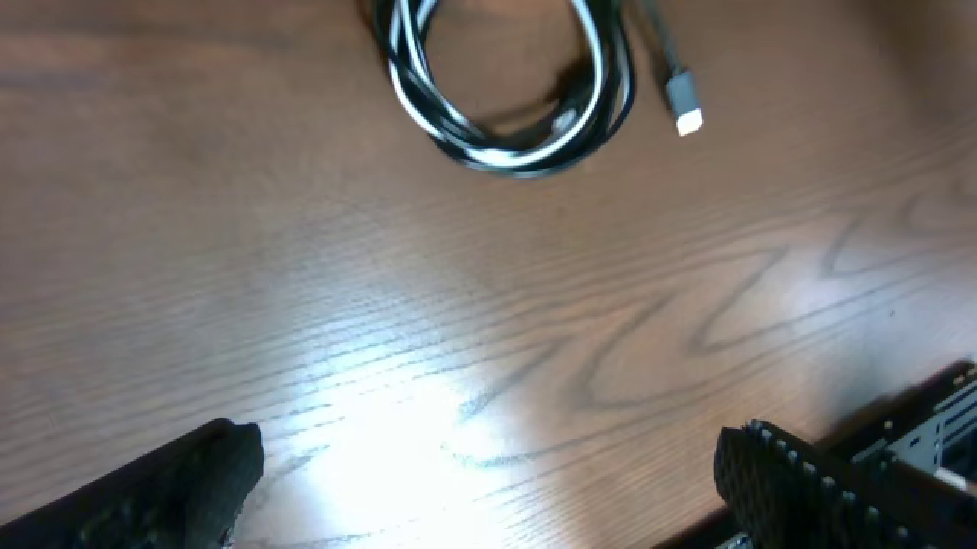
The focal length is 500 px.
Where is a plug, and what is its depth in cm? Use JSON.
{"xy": [680, 86], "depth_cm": 28.3}
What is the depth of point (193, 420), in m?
0.228
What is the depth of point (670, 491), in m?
0.369
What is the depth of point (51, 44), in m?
0.182
